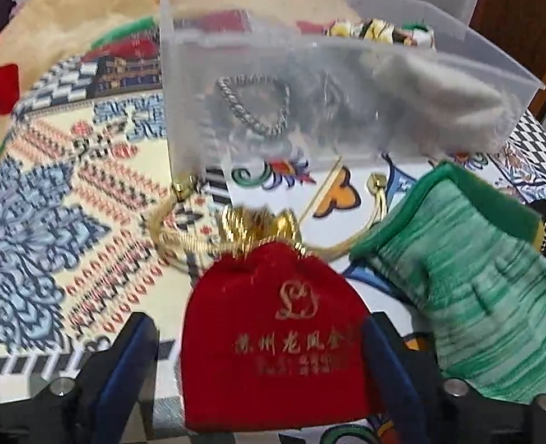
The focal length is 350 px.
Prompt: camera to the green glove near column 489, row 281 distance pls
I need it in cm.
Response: 10 cm

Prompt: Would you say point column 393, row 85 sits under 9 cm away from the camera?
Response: No

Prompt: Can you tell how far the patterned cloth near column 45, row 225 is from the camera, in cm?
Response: 14 cm

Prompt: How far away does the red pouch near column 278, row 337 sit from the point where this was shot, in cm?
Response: 11 cm

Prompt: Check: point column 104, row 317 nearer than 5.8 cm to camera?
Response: No

